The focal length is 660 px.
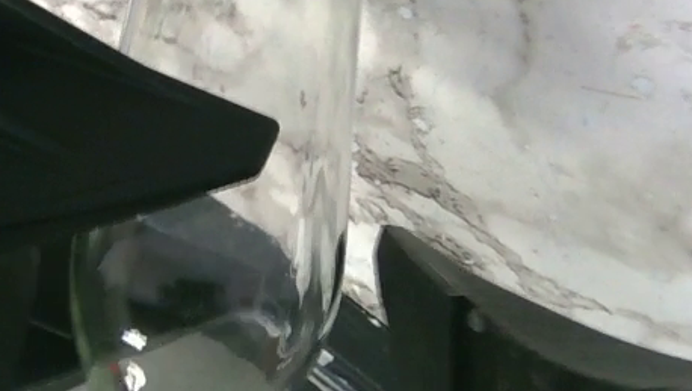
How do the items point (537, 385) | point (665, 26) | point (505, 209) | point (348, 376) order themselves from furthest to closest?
point (348, 376), point (505, 209), point (665, 26), point (537, 385)

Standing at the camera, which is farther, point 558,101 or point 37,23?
point 558,101

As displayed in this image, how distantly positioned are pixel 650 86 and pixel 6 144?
19.0 cm

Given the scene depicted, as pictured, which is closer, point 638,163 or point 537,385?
point 537,385

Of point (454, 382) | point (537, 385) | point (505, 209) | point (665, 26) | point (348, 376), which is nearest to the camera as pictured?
point (537, 385)

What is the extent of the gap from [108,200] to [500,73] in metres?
0.17

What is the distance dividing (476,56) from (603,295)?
100 mm

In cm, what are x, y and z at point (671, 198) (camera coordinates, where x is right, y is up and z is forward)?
(10.3, 0.0, 23.2)

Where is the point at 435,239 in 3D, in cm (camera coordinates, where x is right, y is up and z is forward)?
(3.7, -1.8, 29.5)

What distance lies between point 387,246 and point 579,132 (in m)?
0.12

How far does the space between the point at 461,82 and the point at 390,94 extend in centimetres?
3.2

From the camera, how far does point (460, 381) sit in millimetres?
99

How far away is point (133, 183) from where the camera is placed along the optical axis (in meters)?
0.11

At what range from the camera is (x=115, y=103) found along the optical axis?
0.377ft

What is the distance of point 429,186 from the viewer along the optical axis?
0.28 m

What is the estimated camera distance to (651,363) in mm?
81

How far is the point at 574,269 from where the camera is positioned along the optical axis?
263mm

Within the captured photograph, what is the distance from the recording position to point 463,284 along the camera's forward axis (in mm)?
110

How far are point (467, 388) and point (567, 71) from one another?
6.29 inches

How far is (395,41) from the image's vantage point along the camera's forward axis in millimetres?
260

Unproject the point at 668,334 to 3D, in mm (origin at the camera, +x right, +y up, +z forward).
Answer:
(111, -48, 255)

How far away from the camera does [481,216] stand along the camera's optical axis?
0.28m
